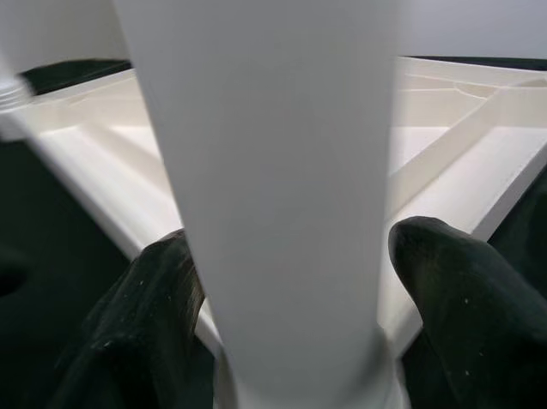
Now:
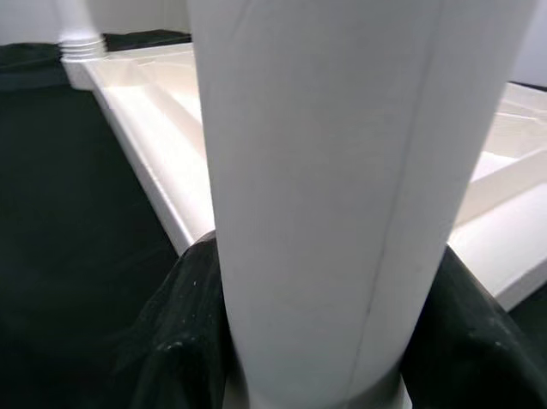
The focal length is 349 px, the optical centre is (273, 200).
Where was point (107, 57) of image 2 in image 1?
[34, 102]
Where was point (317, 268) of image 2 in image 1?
[224, 268]
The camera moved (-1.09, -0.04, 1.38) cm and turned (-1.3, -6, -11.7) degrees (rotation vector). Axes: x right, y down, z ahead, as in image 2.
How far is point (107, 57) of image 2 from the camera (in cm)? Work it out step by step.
Match in image 1: (34, 102)
Lens distortion: small
With the camera's turn undone = (34, 102) rotated by (1.3, 6, 11.7) degrees = (106, 59)
Shift in y = 59 - 57 = 2 px, too small to triangulate
Depth ≈ 41.6 cm
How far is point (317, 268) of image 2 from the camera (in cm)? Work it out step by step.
Match in image 1: (224, 268)
Lens distortion: small
With the camera's turn undone = (224, 268) rotated by (1.3, 6, 11.7) degrees = (249, 252)
Shift in x = 249 - 317 = -68 px
Pixels from centre = 249 - 273 = -24 px
Depth = (focal length * move right - pixels from centre * move ahead) / shift = (349 * (-1.09) - (-24) * 1.38) / (-68) = (-380.41 - (-33.12)) / (-68) = -347.29 / (-68) = 5.1 cm
